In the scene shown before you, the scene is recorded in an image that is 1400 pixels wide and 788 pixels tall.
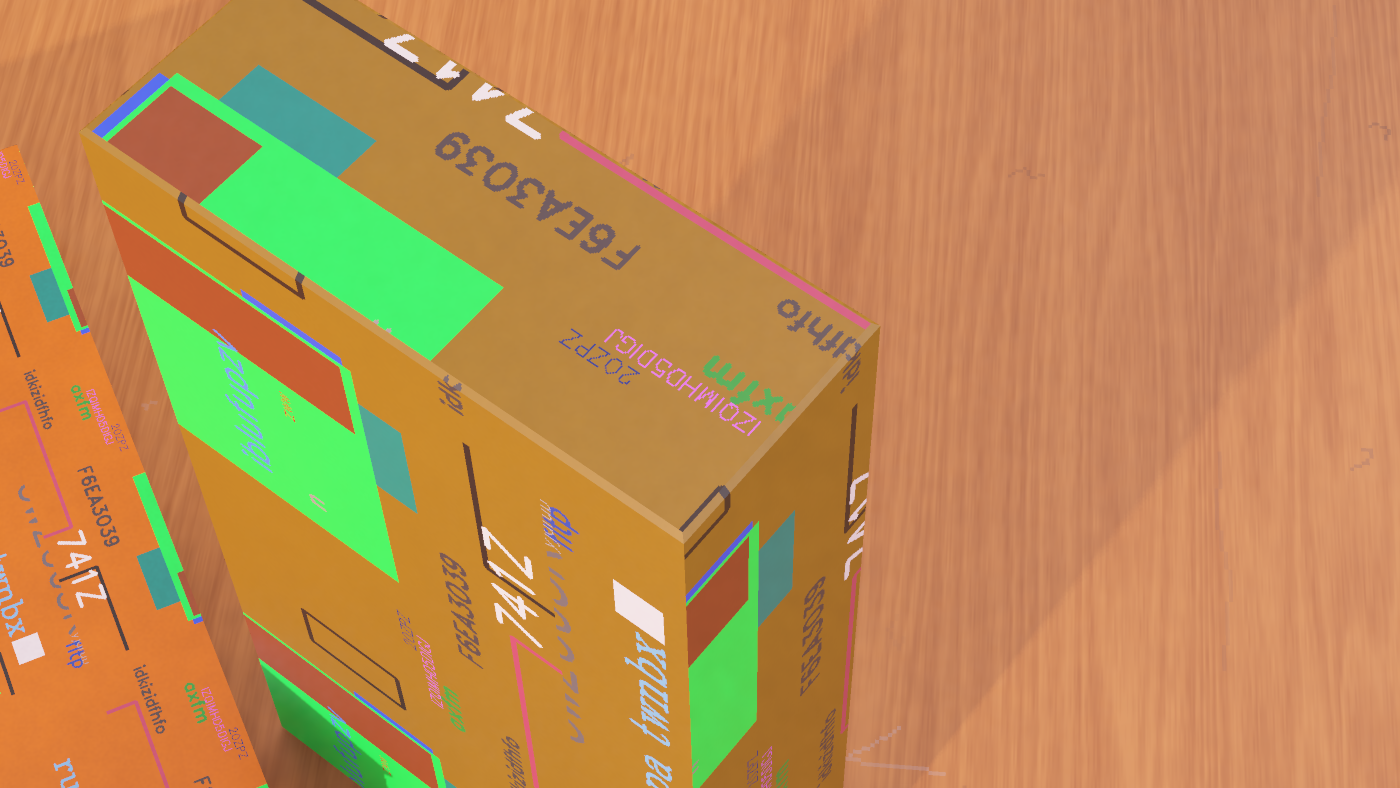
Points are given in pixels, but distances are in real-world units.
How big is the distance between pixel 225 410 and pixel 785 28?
23.0cm

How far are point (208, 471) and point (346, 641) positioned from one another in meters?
0.037

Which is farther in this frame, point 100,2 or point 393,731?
point 100,2

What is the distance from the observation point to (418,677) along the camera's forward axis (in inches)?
15.71

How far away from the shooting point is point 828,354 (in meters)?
0.309

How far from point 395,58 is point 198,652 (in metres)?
0.155

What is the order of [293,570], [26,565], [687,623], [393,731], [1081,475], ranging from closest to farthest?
[687,623]
[293,570]
[393,731]
[26,565]
[1081,475]

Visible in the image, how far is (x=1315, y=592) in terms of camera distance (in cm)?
48.9

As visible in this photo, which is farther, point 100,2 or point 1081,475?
point 100,2

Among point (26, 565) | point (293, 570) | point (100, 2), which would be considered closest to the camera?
point (293, 570)

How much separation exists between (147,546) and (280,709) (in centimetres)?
3.8

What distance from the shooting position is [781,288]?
0.314 meters

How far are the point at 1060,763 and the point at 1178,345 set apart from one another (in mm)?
96

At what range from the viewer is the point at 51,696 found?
0.449 meters

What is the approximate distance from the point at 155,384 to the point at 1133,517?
19.5cm

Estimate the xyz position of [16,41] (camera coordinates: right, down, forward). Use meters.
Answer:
(-0.150, -0.077, 0.567)

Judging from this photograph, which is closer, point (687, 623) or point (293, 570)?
point (687, 623)

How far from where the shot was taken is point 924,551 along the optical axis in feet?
1.624

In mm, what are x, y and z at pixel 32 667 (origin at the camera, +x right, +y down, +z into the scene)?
(-116, 48, 452)

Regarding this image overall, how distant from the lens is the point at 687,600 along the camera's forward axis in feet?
1.010

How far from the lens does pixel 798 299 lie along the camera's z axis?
0.313 m

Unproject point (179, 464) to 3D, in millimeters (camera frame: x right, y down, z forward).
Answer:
(-102, 14, 508)

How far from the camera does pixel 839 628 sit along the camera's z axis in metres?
0.370
